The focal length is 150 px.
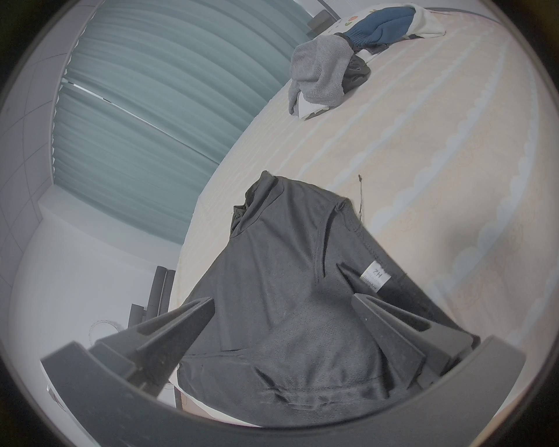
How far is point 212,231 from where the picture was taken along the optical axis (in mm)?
493

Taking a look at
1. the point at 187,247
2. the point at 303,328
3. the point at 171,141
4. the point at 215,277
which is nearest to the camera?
the point at 303,328

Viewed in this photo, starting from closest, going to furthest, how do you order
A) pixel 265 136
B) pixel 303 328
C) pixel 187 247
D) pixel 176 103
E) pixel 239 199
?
pixel 303 328
pixel 239 199
pixel 265 136
pixel 187 247
pixel 176 103

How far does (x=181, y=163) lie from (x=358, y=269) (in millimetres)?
1820

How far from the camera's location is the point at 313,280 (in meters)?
0.15

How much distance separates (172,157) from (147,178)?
0.46 meters

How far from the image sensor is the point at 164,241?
2084 mm

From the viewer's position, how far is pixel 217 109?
1.10m

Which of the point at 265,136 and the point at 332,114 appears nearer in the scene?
the point at 332,114

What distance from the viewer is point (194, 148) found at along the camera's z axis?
4.264 ft

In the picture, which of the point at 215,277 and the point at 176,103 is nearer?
the point at 215,277

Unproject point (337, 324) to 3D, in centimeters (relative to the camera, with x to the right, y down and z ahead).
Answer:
(4.9, 8.5, 10.9)

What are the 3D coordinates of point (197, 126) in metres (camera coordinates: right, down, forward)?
(-0.767, -0.912, 1.155)

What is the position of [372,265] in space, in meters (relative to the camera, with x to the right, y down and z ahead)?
(0.079, 0.036, 0.113)

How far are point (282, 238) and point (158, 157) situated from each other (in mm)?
1813

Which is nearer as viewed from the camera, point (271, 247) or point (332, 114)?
point (271, 247)

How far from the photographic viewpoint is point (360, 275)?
0.12 m

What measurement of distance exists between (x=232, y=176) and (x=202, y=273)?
0.41m

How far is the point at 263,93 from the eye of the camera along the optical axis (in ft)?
3.51

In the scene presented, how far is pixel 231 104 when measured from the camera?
1087 mm

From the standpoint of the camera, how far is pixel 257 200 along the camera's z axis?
29.2 centimetres

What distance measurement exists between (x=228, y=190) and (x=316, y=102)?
0.41 m

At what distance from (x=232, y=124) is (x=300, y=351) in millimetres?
1583
